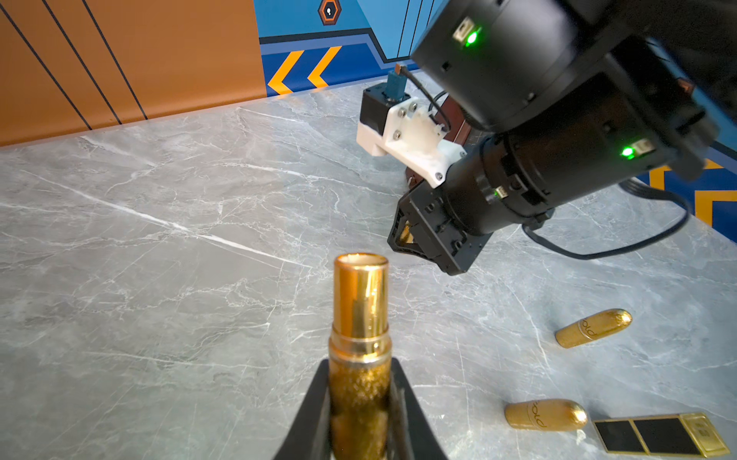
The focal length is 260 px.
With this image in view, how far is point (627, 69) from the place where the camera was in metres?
0.10

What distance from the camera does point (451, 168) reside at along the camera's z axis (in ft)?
0.65

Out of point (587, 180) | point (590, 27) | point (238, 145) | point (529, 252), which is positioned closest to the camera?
point (590, 27)

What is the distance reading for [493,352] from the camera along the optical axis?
26.4 cm

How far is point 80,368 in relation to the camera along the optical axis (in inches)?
8.29

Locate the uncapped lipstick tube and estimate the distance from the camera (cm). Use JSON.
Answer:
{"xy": [361, 311], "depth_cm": 7.0}

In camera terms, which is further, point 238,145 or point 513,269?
point 238,145

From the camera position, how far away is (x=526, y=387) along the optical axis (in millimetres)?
249

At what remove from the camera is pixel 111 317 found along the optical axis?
235mm

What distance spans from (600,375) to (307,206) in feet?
1.20

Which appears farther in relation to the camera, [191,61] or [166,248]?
[191,61]

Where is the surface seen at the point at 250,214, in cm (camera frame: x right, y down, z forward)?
(-13.6, -1.2, 32.0)

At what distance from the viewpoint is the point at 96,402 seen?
0.656ft

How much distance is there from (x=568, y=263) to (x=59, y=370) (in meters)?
0.54

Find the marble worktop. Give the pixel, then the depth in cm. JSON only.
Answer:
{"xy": [159, 239], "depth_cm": 28.5}

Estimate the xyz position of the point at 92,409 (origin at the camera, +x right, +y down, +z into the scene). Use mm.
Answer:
(-205, 133, 197)

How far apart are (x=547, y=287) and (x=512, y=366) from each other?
0.12m

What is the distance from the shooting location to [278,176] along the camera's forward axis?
1.195 feet

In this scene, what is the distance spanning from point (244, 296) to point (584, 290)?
404 millimetres
